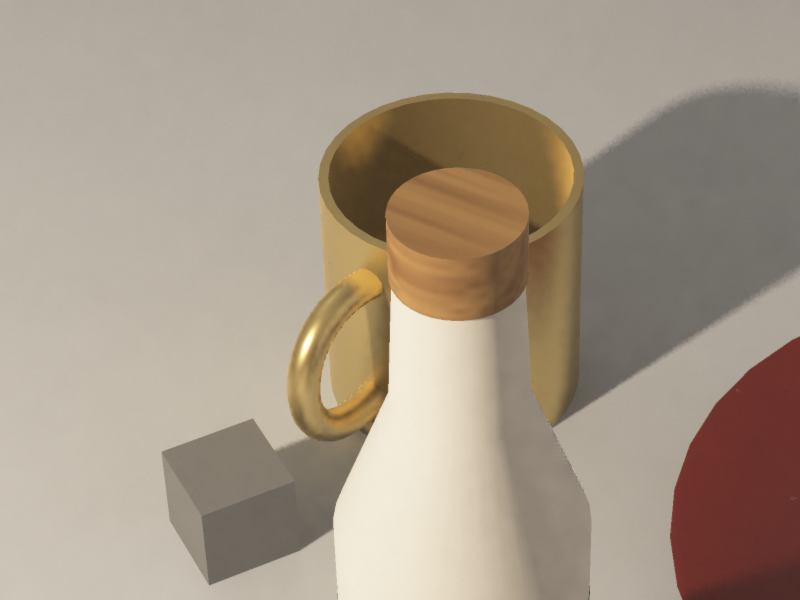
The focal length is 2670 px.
Input: Is the cube at [231, 501] more distant from the camera than 36cm?
A) Yes
B) No
Output: A
Input: I want to know how far the cube at [231, 501] is from the point at [218, 128].
A) 15.3cm
B) 21.6cm
C) 10.9cm
Output: B
Input: Which one is farther, camera-wise: the point at [257, 556] or the point at [218, 128]?
A) the point at [218, 128]
B) the point at [257, 556]
Output: A
Input: Check whether the point at [637, 11] lies at a greater depth than the point at [415, 438].
A) Yes
B) No
Output: A
Input: Which is nearer in depth, the point at [687, 38] or the point at [362, 292]?
A) the point at [687, 38]
B) the point at [362, 292]
Output: B
Input: What distance is there between the point at [655, 285] and the point at [257, 556]?
A) 55.7cm
B) 31.4cm
C) 17.7cm
Output: C
